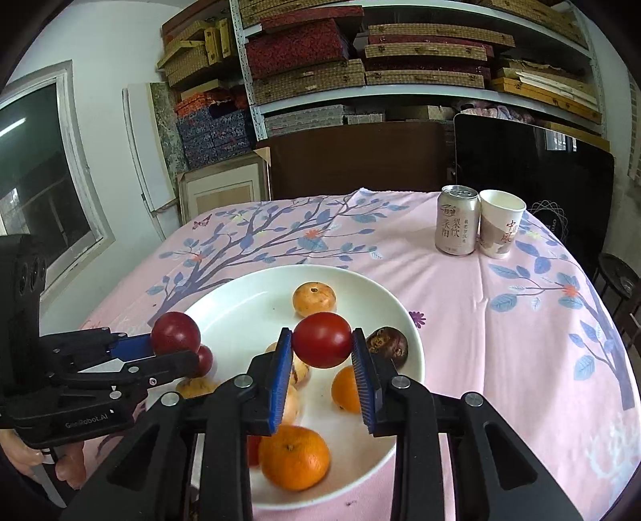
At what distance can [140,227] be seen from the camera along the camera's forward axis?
1.12 meters

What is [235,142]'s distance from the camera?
119.2cm

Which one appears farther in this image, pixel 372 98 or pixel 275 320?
pixel 372 98

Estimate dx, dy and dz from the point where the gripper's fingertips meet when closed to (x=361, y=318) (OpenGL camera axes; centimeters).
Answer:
(3.8, -0.9, -11.3)

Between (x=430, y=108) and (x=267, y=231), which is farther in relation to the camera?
(x=430, y=108)

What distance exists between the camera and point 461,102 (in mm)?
805

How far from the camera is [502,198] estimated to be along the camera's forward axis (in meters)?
0.28

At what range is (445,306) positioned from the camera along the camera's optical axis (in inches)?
9.78

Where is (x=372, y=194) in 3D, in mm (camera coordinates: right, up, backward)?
(115, 180, -537)

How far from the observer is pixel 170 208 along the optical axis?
1314mm

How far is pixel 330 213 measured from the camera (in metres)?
0.48

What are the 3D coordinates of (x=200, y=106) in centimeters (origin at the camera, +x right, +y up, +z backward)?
(-74.0, 101.0, -110.7)

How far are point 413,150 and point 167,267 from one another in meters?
1.00

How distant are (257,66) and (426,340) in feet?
3.94

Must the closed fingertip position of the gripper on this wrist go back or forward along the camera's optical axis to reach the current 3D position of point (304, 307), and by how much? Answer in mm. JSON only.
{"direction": "forward", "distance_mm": 116}

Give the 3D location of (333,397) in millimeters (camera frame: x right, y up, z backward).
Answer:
(8, -93, -169)

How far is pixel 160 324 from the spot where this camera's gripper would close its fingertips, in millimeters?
114

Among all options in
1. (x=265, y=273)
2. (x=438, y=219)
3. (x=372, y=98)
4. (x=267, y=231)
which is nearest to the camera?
(x=265, y=273)

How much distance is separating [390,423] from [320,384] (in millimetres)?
147

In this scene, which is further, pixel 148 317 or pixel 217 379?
pixel 148 317

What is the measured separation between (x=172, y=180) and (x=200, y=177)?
25.0cm

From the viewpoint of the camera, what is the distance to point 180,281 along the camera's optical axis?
38.4cm

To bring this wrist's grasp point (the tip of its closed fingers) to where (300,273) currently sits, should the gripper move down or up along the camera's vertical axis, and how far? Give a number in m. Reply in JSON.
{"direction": "up", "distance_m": 0.036}

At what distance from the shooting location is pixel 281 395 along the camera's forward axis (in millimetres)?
81

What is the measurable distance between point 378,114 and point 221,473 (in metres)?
1.22

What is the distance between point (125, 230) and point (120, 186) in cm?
25.1

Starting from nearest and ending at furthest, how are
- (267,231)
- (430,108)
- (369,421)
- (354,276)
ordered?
(369,421), (354,276), (267,231), (430,108)
